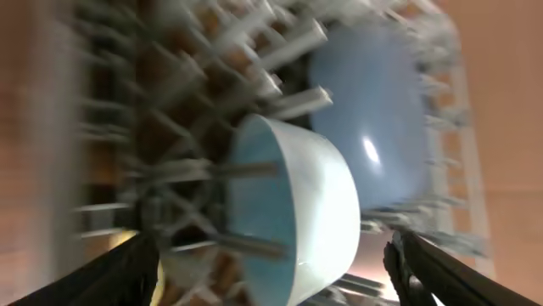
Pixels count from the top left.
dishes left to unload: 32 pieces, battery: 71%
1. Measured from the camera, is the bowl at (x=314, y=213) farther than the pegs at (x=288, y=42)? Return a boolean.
False
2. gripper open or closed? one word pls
Open
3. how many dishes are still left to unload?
There are 32 pieces left to unload.
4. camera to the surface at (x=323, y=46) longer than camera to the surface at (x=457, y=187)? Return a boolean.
False
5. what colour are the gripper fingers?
The gripper fingers are black.
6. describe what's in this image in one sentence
A blurry wrist-camera view of two gripper fingers near a rack with prongs, holding a pale rounded dish and a smooth blue-grey item, over a brown surface.
